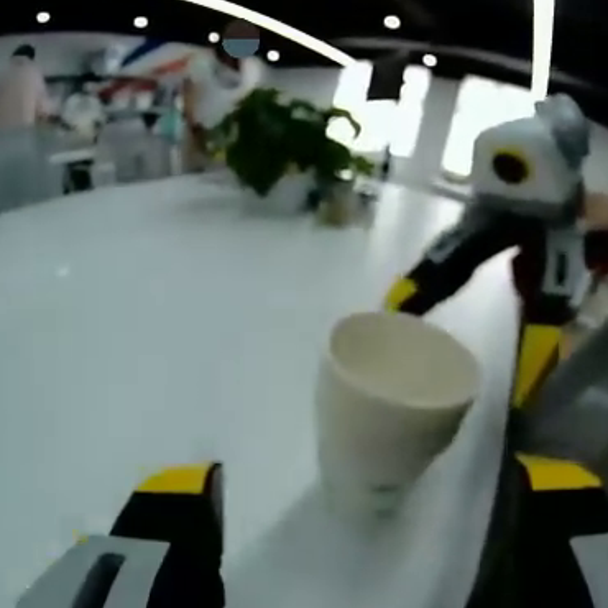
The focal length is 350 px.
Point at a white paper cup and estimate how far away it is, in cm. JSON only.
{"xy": [375, 403], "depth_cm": 12.8}
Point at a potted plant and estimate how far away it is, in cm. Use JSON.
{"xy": [280, 153], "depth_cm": 67.1}
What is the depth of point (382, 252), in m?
0.674
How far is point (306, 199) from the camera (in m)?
0.802
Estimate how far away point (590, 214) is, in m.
0.214
